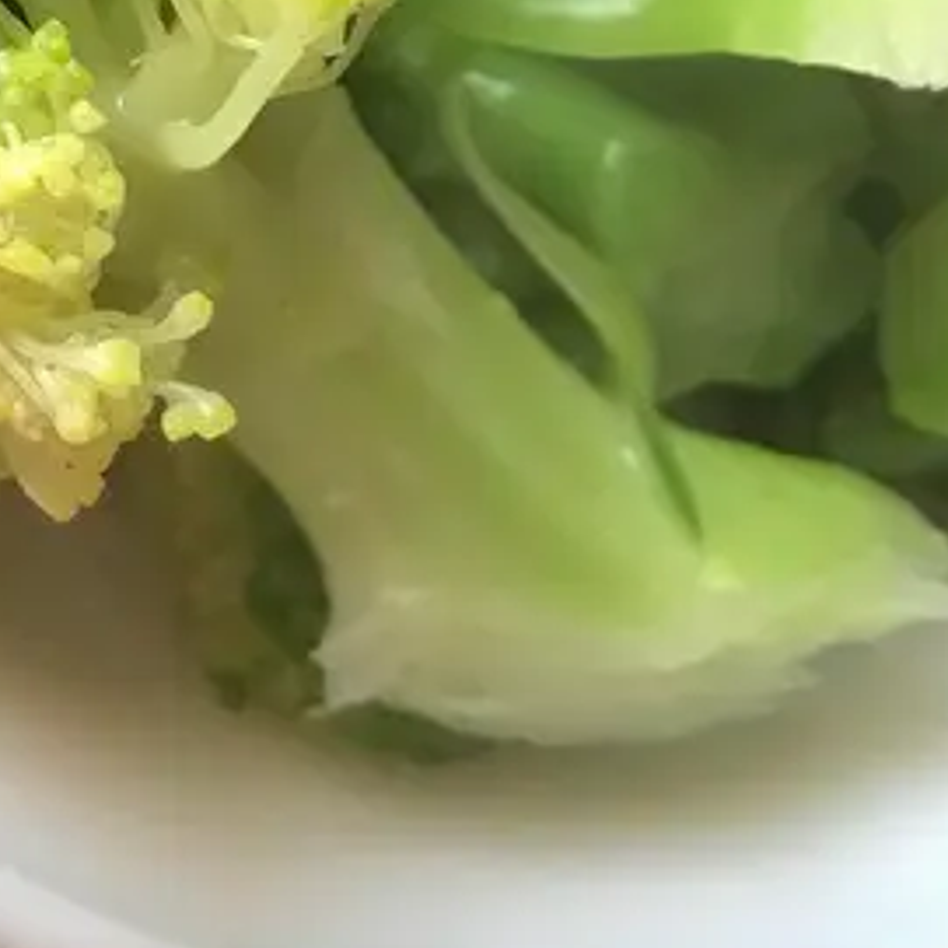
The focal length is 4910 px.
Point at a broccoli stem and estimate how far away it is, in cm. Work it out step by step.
Location: (515, 480)
Opposite edges: (180, 215), (788, 676)
Size in pixels = √((788 - 180)² + (676 - 215)²) = 763 px
Physical size ≈ 4.5 cm
Distance from the camera = focal length · physical size / size in pixels = 4910 · 4.5 / 763 = 29.0 cm
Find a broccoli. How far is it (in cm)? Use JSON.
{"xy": [92, 96], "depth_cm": 26.2}
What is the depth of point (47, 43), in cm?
25.6
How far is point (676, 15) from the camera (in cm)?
28.2
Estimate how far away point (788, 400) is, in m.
0.310
